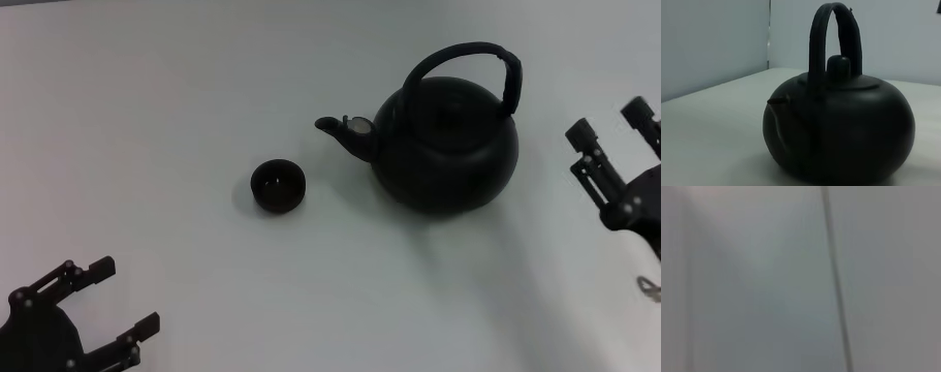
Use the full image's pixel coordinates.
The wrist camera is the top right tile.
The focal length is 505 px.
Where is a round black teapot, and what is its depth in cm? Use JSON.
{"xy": [840, 129], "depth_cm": 40.5}
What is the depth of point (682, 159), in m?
0.506
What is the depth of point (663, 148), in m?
0.539
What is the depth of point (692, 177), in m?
0.464
